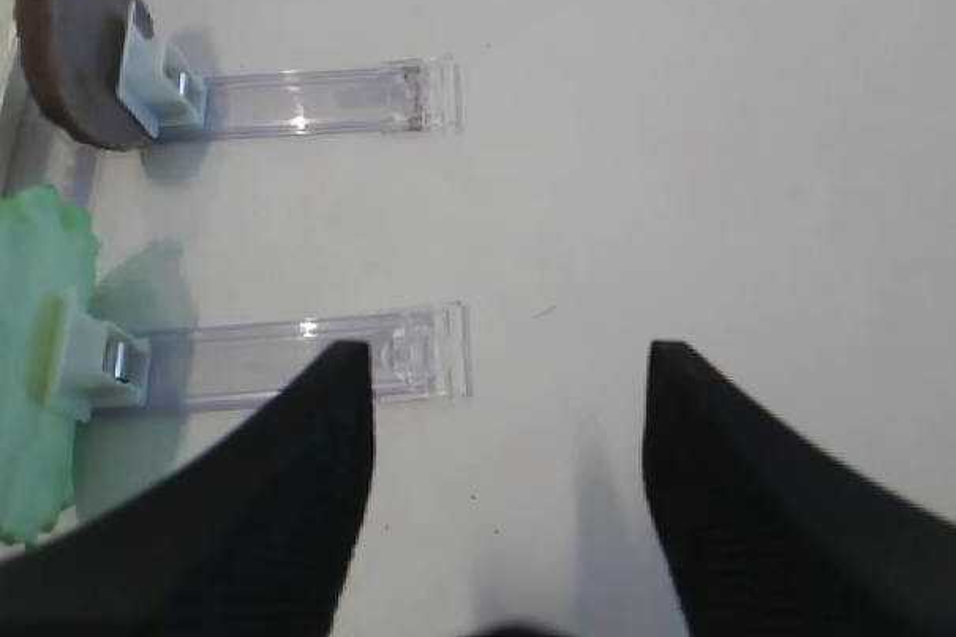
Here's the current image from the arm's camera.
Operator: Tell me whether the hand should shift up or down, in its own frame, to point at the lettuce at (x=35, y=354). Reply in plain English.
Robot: For pointing at the lettuce at (x=35, y=354), the required vertical shift in the tool frame is down.
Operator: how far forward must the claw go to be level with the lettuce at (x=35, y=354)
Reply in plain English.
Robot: The forward offset of the lettuce at (x=35, y=354) from the gripper's fingertips along the approach axis is 125 mm.
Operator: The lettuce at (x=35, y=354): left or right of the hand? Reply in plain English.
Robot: To grasp the lettuce at (x=35, y=354), the jaws have to slide left.
